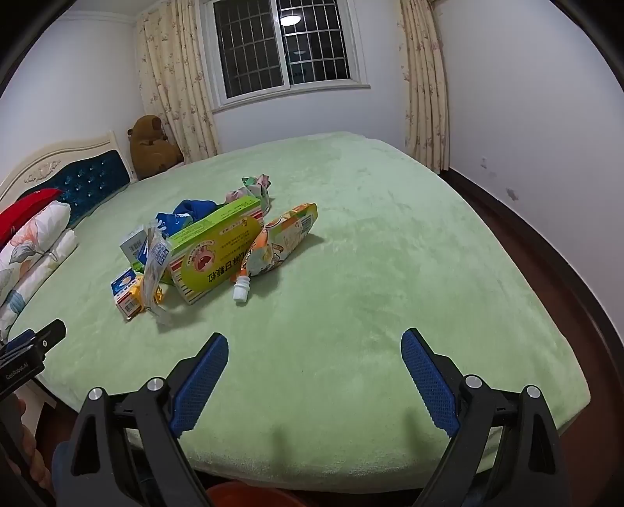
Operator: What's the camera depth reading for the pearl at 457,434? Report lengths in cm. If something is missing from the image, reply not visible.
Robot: not visible
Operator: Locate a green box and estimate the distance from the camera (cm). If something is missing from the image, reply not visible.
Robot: 217,250, 27.1 cm
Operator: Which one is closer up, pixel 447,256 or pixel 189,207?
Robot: Pixel 447,256 is nearer the lens.
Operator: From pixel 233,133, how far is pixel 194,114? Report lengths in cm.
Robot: roughly 47.9 cm
